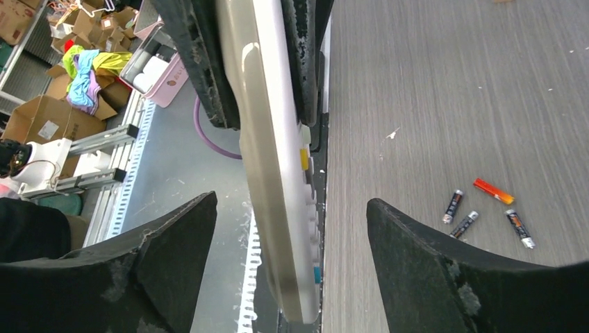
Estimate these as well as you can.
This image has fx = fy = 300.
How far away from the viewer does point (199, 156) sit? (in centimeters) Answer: Roughly 60.4 centimeters.
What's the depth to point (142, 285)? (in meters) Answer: That's 0.079 meters.
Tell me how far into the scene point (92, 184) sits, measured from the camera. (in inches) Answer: Estimated at 28.2 inches.
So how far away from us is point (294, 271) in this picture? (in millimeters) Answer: 112 millimeters from the camera.
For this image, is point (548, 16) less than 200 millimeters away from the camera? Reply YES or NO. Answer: NO
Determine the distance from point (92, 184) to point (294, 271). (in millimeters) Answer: It comes to 778 millimeters.
